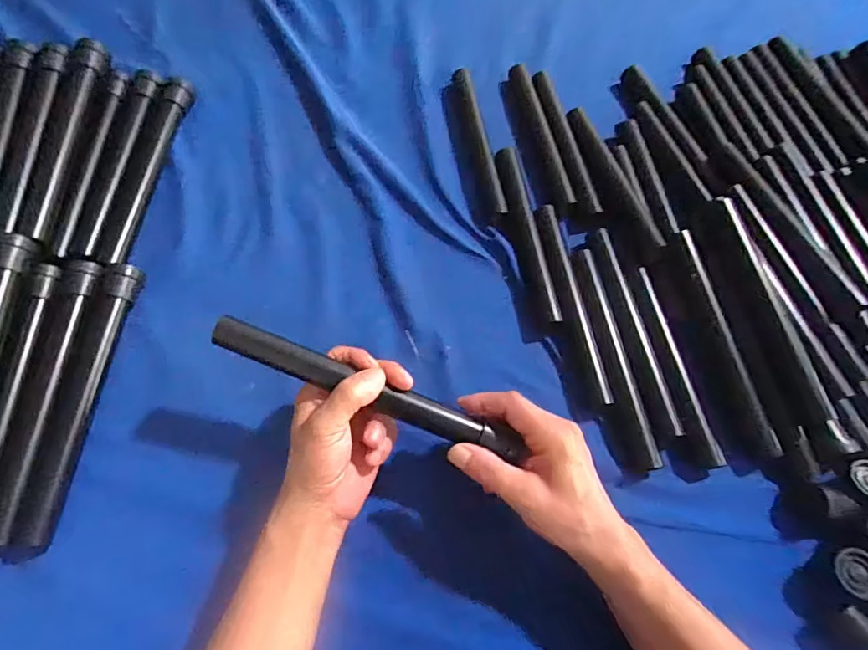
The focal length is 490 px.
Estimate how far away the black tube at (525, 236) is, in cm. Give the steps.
Edge pixels: (501, 149), (551, 326)
True size ≈ 19.6 cm
Apparent size = √((551 − 501)² + (326 − 149)²) = 184 px
Distance from the camera = focal length × true size ÷ apparent size = 490 × 19.6 ÷ 184 = 52.2 cm
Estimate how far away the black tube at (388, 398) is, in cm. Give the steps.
Edge pixels: (214, 329), (527, 455)
True size ≈ 25.5 cm
Apparent size = √((527 − 214)² + (455 − 329)²) = 337 px
Distance from the camera = focal length × true size ÷ apparent size = 490 × 25.5 ÷ 337 = 37.1 cm
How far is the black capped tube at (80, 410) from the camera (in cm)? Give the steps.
Edge pixels: (126, 264), (21, 557)
True size ≈ 26.8 cm
Apparent size = √((126 − 21)² + (557 − 264)²) = 311 px
Distance from the camera = focal length × true size ÷ apparent size = 490 × 26.8 ÷ 311 = 42.2 cm
